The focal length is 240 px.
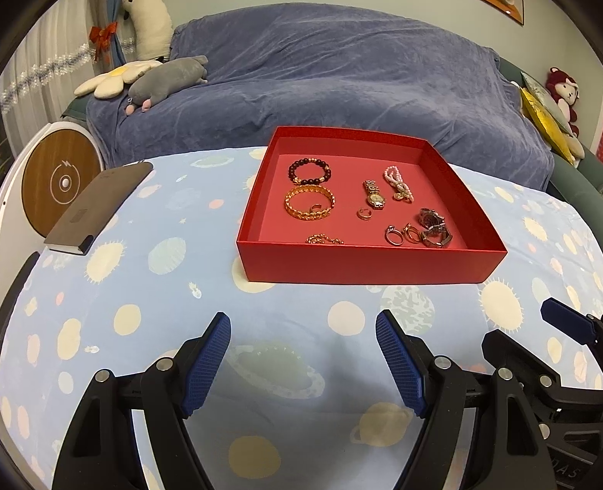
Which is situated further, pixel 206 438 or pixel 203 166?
pixel 203 166

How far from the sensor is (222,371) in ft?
0.484

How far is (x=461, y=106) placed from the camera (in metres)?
0.739

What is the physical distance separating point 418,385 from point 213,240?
0.729 feet

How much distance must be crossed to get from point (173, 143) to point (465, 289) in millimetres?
963

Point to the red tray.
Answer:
[364, 266]

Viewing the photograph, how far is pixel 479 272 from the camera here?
0.591 feet

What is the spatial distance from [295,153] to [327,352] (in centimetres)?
29.4

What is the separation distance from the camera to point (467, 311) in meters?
0.175

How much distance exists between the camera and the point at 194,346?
0.271 ft

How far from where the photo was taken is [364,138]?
0.329 m

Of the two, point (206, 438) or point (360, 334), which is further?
point (360, 334)

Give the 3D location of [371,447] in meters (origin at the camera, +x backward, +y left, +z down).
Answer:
(-0.109, -0.046, 0.132)

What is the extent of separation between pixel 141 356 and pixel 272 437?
0.123m

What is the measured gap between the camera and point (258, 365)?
0.152 m

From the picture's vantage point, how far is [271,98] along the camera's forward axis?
700 mm

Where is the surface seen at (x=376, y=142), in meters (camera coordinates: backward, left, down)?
(-0.331, -0.114, -0.159)

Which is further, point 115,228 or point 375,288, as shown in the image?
point 115,228
